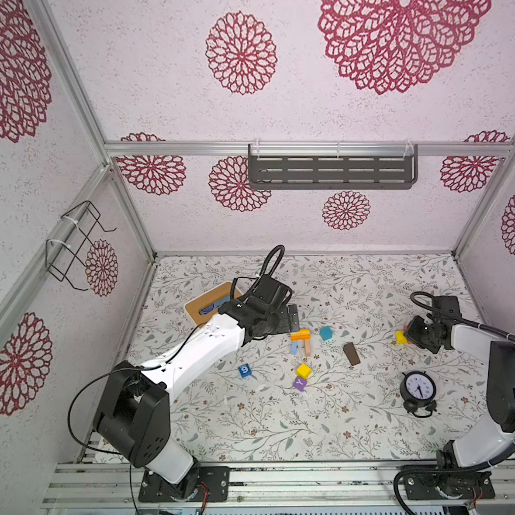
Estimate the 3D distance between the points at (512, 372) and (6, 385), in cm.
91.5
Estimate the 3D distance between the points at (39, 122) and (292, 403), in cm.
90.0
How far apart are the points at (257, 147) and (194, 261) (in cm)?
49.1
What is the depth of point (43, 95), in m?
0.738
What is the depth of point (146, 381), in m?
0.461
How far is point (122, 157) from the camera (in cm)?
98.2
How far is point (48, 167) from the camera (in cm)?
75.4
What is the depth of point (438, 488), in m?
0.736
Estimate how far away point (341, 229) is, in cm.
121.3
